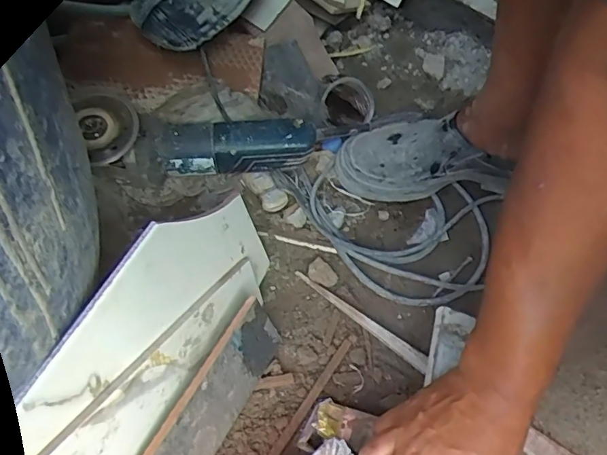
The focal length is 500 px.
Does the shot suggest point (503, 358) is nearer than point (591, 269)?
No

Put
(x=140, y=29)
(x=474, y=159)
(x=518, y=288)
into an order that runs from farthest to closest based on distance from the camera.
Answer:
(x=140, y=29), (x=474, y=159), (x=518, y=288)

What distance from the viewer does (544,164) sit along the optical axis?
31.2 centimetres

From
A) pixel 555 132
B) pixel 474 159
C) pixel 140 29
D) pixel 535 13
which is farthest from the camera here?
pixel 140 29

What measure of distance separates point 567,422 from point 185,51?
2.056ft

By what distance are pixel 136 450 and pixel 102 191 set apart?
32.0 cm

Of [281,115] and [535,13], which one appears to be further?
[281,115]

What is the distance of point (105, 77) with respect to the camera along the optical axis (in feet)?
2.278

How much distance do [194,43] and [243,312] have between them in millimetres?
382

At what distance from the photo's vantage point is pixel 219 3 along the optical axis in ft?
2.105

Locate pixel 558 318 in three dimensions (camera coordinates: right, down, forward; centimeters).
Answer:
(17.4, 6.2, 33.8)

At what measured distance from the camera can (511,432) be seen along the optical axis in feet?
1.157

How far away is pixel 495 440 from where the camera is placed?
35.1cm

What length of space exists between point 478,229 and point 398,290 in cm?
13.3

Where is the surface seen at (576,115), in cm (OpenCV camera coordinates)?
(16.0, -6.6, 29.1)

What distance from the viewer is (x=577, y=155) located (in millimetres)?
297

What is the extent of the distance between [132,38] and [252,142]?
0.274 meters

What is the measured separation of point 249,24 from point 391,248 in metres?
0.378

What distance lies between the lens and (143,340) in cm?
40.8

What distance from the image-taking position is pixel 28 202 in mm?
274

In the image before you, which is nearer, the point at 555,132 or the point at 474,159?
the point at 555,132

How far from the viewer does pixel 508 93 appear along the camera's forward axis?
50.9 cm

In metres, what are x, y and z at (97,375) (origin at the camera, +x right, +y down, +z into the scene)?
(-0.150, 0.108, 0.362)
